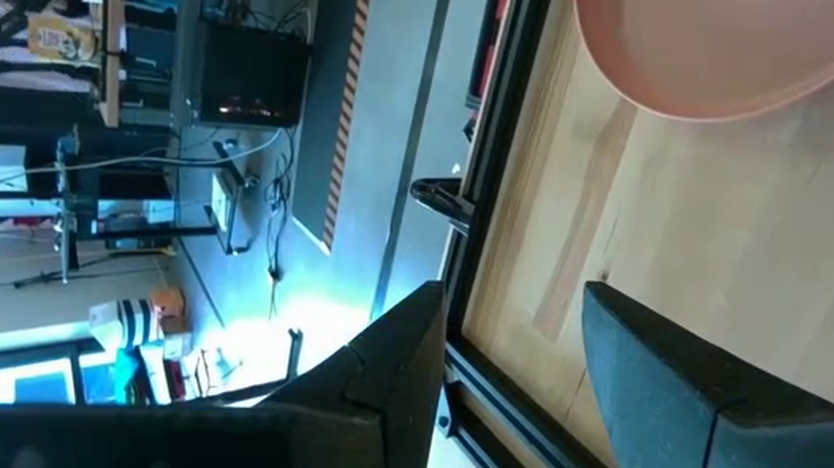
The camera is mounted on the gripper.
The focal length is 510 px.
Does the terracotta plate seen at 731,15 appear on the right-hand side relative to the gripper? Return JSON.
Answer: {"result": true}
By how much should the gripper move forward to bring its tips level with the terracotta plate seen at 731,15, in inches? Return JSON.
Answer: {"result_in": 7.7}
